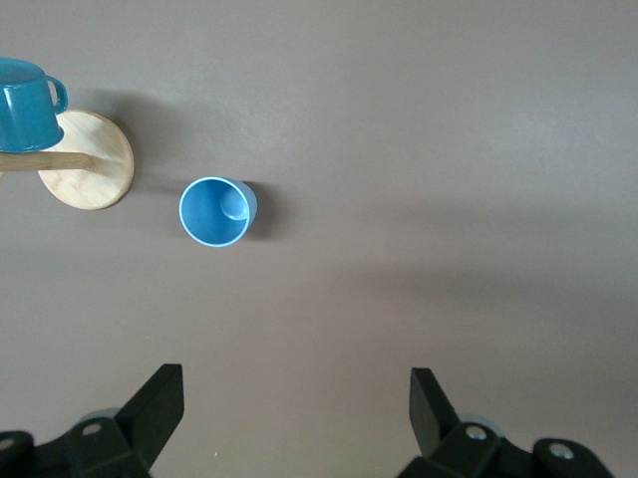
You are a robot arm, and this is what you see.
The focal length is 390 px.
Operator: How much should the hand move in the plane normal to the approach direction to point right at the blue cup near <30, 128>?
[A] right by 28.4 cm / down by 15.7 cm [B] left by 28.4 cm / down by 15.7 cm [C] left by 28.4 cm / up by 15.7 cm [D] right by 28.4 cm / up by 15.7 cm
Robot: C
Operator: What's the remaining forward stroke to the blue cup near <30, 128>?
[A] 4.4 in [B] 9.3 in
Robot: B
